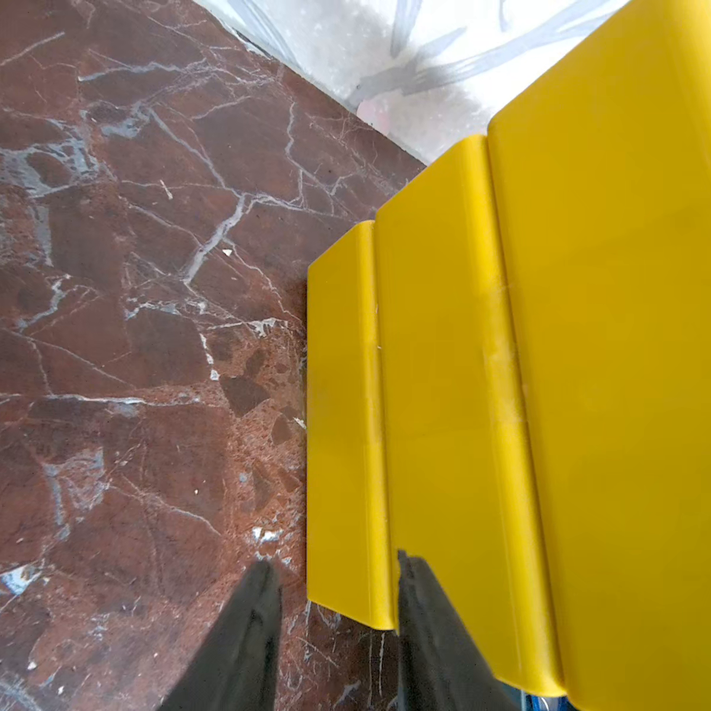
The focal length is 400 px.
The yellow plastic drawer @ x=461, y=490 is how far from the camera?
150 millimetres.
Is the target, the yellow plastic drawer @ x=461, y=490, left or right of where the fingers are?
Right.
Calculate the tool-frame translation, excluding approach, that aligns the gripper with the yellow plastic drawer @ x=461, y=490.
Right: 46 millimetres; down: 23 millimetres.
